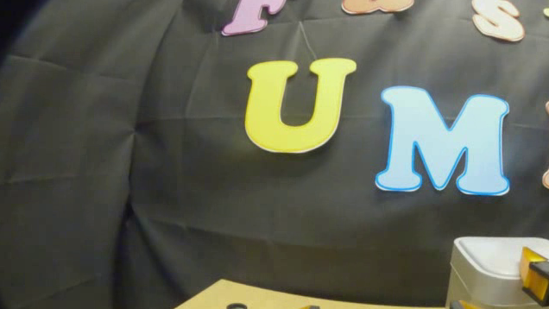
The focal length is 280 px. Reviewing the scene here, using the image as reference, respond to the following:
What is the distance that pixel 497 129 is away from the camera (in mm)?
605

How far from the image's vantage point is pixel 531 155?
55.9cm

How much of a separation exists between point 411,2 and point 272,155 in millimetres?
782

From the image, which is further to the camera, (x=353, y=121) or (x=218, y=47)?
(x=218, y=47)

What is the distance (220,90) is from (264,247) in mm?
626

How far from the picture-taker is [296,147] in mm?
834

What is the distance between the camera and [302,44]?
0.90m

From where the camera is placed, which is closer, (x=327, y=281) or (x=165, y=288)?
(x=327, y=281)

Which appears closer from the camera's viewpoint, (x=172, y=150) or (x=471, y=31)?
(x=471, y=31)

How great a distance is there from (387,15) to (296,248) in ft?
3.06

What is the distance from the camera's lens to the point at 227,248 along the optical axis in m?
0.90

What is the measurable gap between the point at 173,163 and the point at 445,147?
3.040 ft

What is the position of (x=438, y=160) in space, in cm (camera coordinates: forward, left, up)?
(65.5, -44.3, -0.8)

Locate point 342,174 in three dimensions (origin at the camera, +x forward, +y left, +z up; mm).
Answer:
(772, -194, -66)

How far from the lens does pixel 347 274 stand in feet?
2.39

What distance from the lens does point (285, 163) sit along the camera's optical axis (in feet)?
2.77

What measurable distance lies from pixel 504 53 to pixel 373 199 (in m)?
0.72

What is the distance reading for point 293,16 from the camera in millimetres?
939

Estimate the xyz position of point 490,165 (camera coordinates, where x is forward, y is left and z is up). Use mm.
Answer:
(598, -594, -17)

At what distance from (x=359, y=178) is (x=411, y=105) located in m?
0.28

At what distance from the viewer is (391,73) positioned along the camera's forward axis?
76.1cm
